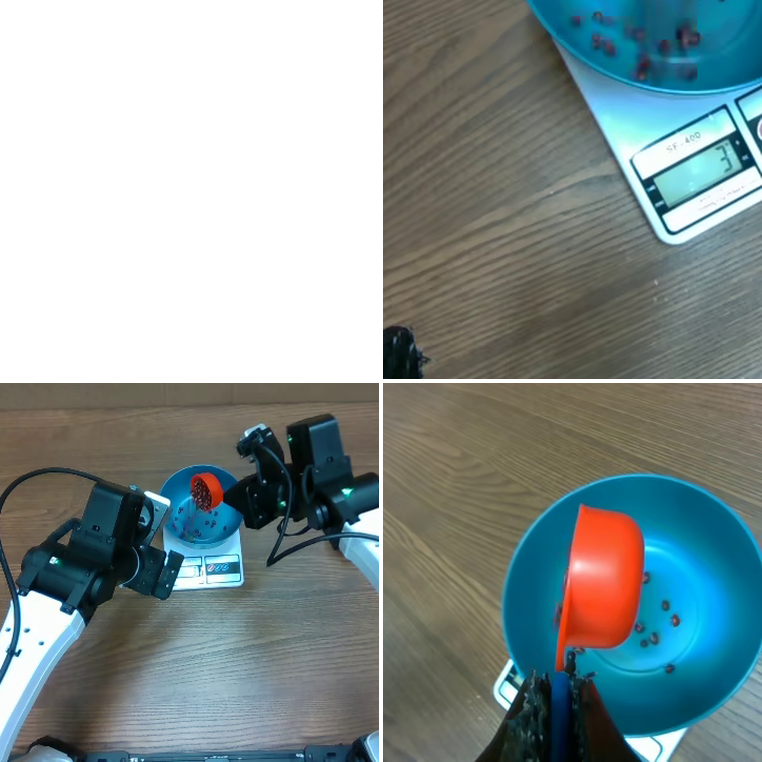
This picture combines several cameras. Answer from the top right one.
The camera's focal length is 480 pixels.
The display at 693,175 and point 641,221 are 5 centimeters apart.
From the look of it, point 498,37 is 33 centimeters from the camera.
Point 641,221 has a depth from the camera of 30 centimeters.
Relative to the camera, the display at 693,175 sits at a depth of 28 centimeters.
The camera's distance to point 528,297 comes out to 31 centimeters.
The distance of point 528,297 from point 501,31 is about 18 centimeters.
Depth comparison of point 637,56 and point 520,141: the farther is point 520,141.
